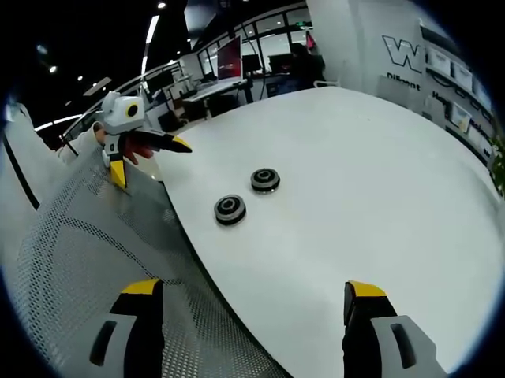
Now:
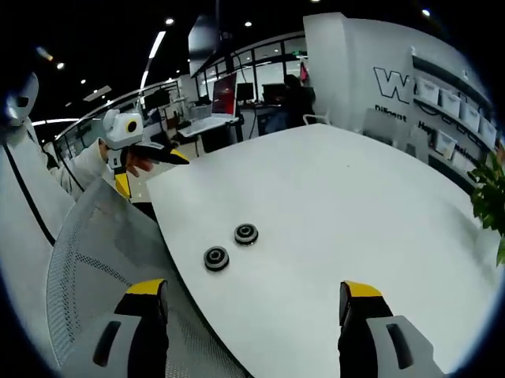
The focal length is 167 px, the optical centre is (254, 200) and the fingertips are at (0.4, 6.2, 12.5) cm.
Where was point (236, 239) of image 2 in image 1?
[253, 186]
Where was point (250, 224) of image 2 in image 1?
[270, 168]
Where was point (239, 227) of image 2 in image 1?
[256, 172]
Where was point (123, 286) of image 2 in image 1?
[114, 249]
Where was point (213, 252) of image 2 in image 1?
[226, 201]
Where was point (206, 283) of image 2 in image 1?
[216, 238]
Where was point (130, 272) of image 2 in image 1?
[125, 234]
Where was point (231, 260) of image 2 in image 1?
[247, 210]
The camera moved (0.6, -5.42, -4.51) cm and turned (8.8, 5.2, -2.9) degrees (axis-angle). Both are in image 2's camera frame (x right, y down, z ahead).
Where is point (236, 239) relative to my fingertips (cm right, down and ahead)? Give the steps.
Match in image 1: (253, 186)
Lens distortion: small
Corrected for the turn = (253, 186) rotated by (-8.8, -5.2, 2.9) degrees = (238, 211)
Parallax in y = 211 - 239 = -28 px
Pixels from centre = 211 - 200 = 11 px
Depth = (focal length * move down - pixels from centre * move ahead) / parallax = (167 * (-5.42) - 11 * (-4.51)) / (-28) = (-905.14 - (-49.61)) / (-28) = -855.53 / (-28) = 30.6 cm
Right of the camera ~ -3.4 cm
Down from the camera ~ 7.3 cm
From the fingertips = (right, down, depth) - fingertips = (-3.4, 7.3, 30.6) - (0.4, 6.2, 12.5) = (-3.8, 1.1, 18.1) cm
Between the fingers? no
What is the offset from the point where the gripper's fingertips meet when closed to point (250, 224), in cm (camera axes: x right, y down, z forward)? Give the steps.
Match in image 1: (270, 168)
Lens distortion: small
Corrected for the turn = (270, 168) rotated by (-8.8, -5.2, 2.9) degrees = (256, 195)
Parallax in y = 195 - 224 = -29 px
Pixels from centre = 195 - 200 = -5 px
Depth = (focal length * move down - pixels from centre * move ahead) / parallax = (167 * (-5.42) - (-5) * (-4.51)) / (-29) = (-905.14 - 22.55) / (-29) = -927.69 / (-29) = 32.0 cm
Right of the camera = (x - centre x) * depth / focal length = (250 - 254) * 32.0 / 167 = -0.8 cm
Down from the camera = (y - centre y) * depth / focal length = (224 - 200) * 32.0 / 167 = 4.6 cm
From the fingertips = (right, down, depth) - fingertips = (-0.8, 4.6, 32.0) - (0.4, 6.2, 12.5) = (-1.2, -1.6, 19.5) cm
Between the fingers? no
